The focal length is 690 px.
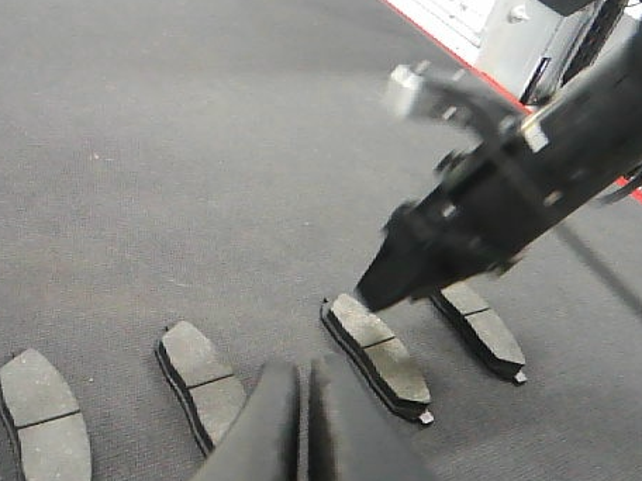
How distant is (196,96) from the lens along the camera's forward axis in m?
0.699

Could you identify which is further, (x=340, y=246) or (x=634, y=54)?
(x=340, y=246)

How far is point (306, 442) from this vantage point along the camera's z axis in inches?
4.25

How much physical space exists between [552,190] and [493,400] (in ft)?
0.632

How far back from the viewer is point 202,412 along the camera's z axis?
1.277 feet

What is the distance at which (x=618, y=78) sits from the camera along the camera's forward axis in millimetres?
332

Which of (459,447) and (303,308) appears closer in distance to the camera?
(459,447)

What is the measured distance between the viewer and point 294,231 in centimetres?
57.2

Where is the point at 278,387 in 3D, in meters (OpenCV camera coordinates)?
(-0.007, 0.024, 0.112)

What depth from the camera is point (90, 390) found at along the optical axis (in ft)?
1.284

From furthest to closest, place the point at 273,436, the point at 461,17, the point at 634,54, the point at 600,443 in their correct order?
the point at 461,17, the point at 600,443, the point at 634,54, the point at 273,436

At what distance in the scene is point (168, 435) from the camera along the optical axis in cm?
38.6

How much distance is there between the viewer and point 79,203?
51.2 cm

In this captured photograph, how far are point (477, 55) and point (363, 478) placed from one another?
104.8cm

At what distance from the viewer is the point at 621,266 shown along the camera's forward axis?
2.305 feet

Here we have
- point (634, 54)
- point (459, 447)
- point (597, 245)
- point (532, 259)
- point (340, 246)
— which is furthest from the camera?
point (597, 245)

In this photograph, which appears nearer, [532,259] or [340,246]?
[340,246]

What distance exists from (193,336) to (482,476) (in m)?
0.199

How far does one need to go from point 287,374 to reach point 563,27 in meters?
1.759

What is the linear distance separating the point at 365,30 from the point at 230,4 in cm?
20.9

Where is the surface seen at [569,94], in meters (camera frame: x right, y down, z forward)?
(0.125, -0.073, 0.353)

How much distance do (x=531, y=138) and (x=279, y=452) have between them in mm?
301

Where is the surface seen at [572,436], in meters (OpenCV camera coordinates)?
(0.174, 0.136, 0.491)
